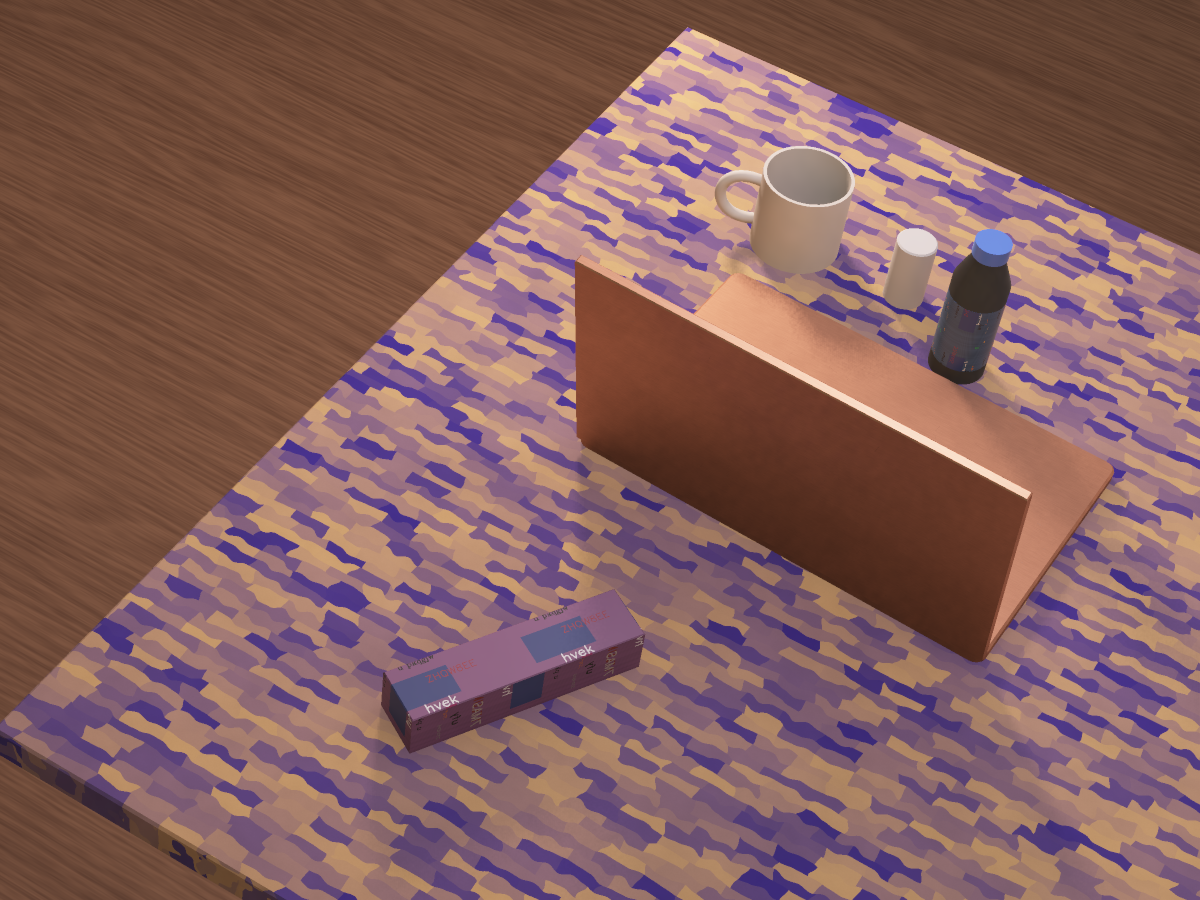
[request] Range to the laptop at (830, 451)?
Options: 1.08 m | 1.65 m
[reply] 1.65 m
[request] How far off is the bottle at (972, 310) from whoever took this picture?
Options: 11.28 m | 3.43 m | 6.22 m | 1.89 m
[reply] 1.89 m
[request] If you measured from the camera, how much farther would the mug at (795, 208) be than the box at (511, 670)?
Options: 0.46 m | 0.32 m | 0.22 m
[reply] 0.32 m
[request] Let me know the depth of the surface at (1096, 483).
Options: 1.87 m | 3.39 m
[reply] 1.87 m
